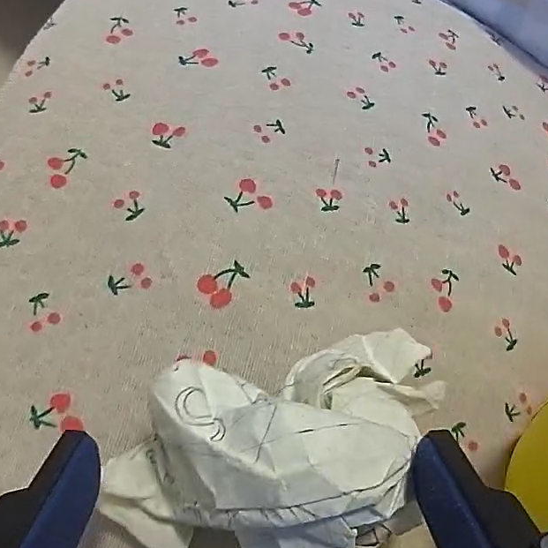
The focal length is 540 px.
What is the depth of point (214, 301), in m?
0.17
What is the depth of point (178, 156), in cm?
19.3
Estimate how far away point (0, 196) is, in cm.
17.4
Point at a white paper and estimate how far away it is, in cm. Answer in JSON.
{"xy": [294, 469], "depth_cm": 10.7}
